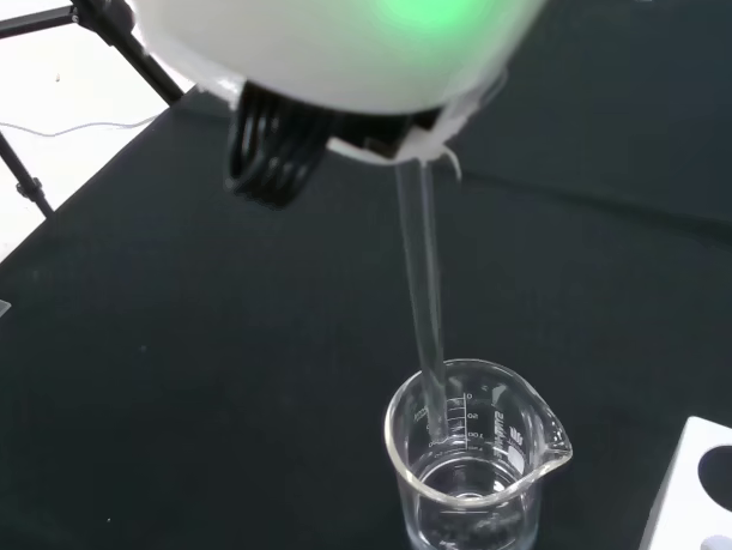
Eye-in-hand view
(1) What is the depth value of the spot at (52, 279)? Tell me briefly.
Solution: Roughly 52.9 centimeters from the viewpoint.
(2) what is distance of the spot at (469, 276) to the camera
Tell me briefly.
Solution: Roughly 48.3 centimeters.
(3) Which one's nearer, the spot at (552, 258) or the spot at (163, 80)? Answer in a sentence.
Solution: I'd say the spot at (552, 258).
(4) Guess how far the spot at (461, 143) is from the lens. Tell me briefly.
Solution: Depth: 57.8 centimeters.
